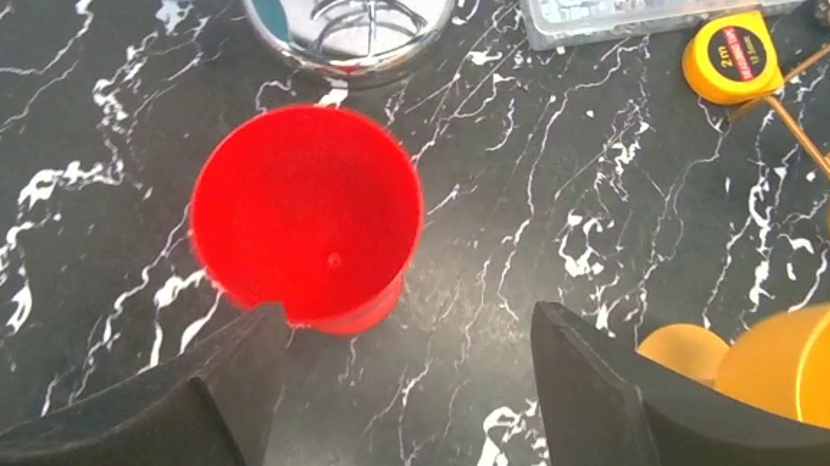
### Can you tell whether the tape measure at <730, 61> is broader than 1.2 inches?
Yes

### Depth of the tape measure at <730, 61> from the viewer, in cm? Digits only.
41

